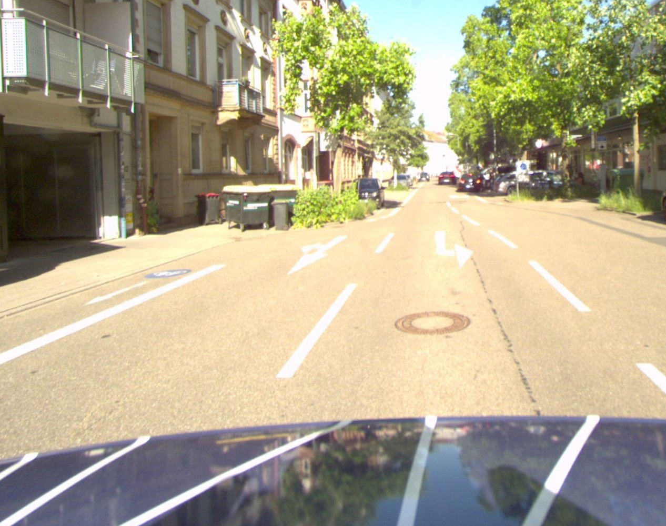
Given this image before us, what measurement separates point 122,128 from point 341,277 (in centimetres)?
862

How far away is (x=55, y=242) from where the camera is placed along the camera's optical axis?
14296mm

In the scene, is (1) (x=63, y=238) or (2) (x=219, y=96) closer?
(1) (x=63, y=238)

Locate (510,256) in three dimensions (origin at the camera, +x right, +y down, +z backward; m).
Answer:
(3.52, -0.09, -9.08)

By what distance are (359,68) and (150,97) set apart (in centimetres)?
628

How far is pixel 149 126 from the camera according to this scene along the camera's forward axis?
15873 millimetres

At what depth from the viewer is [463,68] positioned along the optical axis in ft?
191

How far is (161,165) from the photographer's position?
1619 centimetres

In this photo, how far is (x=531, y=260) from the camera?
8.45 m

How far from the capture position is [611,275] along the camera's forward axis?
22.7 ft

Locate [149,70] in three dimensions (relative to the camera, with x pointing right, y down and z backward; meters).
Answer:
(-5.14, -5.58, -14.44)

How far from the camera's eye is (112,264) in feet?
36.7

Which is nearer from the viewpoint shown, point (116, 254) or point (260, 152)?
point (116, 254)

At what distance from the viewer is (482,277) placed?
7.32 metres

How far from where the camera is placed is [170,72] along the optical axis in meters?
15.5

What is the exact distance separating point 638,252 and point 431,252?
4.17 meters

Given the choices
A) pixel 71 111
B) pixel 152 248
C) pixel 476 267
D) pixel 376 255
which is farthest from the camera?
pixel 152 248

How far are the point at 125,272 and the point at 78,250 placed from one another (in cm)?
318

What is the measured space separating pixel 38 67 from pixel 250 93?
10.6m

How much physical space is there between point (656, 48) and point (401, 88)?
10.3m

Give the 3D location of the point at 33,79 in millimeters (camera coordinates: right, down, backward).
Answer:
(-5008, -3212, -9047)

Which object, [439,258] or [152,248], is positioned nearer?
[439,258]

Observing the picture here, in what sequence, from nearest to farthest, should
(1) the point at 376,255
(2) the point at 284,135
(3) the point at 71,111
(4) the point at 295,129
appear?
(1) the point at 376,255
(3) the point at 71,111
(2) the point at 284,135
(4) the point at 295,129
